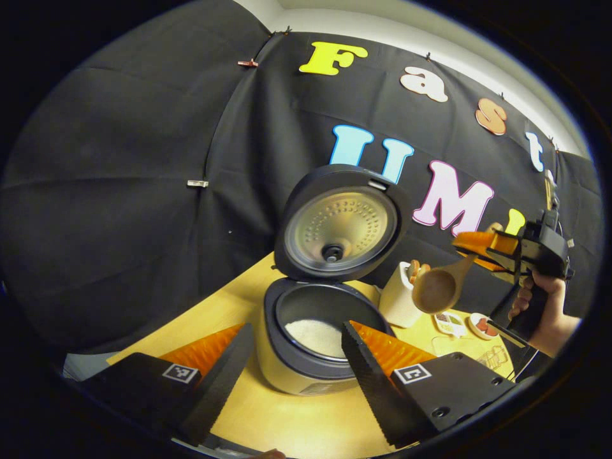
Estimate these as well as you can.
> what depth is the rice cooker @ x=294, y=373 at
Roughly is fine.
20 centimetres
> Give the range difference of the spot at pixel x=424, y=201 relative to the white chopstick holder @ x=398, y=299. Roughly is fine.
20 centimetres
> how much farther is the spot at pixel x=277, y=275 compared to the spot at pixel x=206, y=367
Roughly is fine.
60 centimetres
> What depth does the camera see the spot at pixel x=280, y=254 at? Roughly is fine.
35 centimetres
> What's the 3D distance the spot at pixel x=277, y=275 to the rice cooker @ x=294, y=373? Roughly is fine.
48 centimetres
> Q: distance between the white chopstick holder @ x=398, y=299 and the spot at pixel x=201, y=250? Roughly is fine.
85 centimetres
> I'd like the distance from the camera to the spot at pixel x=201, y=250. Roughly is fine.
87 centimetres
